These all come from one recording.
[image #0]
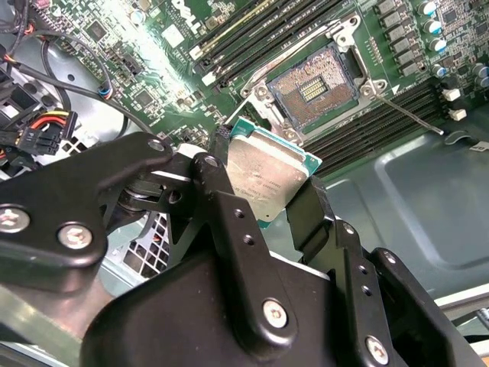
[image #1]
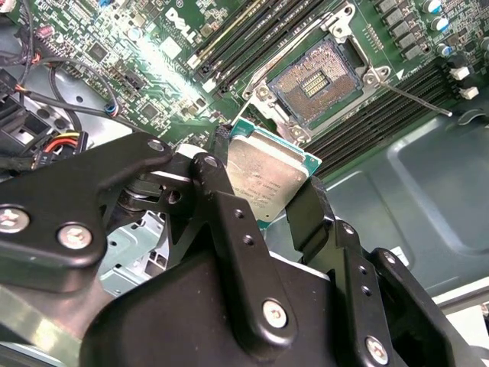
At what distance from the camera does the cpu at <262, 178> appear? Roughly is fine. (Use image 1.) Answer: 15 centimetres
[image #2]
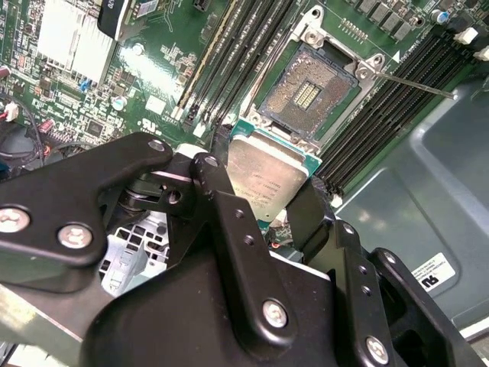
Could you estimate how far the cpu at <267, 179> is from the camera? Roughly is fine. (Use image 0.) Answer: 15 centimetres
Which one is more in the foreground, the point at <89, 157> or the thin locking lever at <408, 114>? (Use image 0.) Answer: the point at <89, 157>
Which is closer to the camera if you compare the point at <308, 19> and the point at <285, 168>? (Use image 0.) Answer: the point at <285, 168>
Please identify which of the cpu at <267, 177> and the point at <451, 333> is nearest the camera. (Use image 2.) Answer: the point at <451, 333>
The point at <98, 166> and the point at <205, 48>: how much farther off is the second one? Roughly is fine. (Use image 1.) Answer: 14 centimetres
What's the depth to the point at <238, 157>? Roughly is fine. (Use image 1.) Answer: 15 centimetres
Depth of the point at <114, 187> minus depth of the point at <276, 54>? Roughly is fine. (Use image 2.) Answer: -13 centimetres
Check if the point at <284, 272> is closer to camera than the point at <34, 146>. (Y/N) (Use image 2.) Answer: Y
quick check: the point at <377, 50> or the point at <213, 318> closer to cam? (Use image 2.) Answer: the point at <213, 318>
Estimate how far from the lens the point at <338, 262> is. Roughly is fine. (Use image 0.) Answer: 10 centimetres
